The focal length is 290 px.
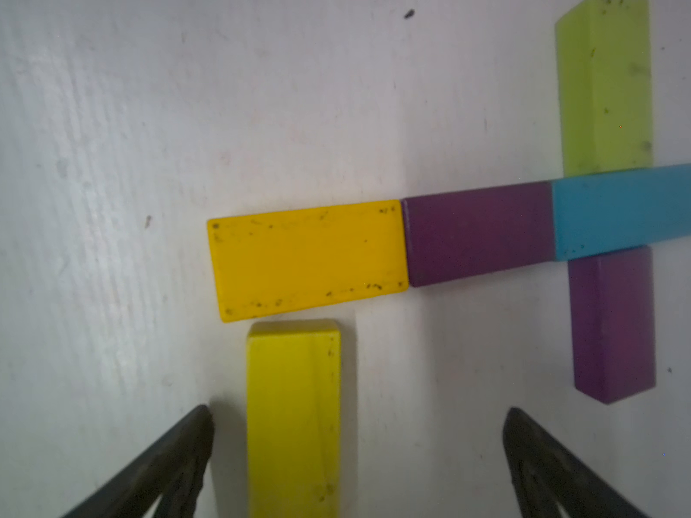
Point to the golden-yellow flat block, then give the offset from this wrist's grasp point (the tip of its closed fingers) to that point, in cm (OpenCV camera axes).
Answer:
(307, 260), offset (-1.3, -5.0, -0.8)

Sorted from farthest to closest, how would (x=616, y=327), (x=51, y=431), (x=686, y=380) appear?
(x=686, y=380)
(x=616, y=327)
(x=51, y=431)

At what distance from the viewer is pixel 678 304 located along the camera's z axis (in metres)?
0.14

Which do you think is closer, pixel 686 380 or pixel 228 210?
pixel 228 210

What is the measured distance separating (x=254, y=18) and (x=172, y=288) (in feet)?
0.27

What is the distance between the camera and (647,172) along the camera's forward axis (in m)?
0.11

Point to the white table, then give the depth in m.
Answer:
[68,178], 0.084 m

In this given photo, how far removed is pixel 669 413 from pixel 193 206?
23.1cm

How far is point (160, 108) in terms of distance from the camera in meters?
0.09

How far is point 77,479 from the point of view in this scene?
0.295ft

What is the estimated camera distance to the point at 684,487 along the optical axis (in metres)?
0.15

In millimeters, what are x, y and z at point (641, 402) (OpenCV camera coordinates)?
(142, 64, 138)

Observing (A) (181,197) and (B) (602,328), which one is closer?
(A) (181,197)

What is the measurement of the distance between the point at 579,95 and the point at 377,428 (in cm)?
14.2

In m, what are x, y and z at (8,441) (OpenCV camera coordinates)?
(-0.097, 0.049, 0.086)

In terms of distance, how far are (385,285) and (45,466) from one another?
11.4 cm

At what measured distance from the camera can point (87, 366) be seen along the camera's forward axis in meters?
0.09

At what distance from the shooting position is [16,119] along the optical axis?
0.264 feet

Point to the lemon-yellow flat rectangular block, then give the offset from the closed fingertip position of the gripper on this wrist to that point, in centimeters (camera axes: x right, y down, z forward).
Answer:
(293, 418), offset (-1.8, -0.4, -0.5)

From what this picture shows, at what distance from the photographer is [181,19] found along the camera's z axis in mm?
87
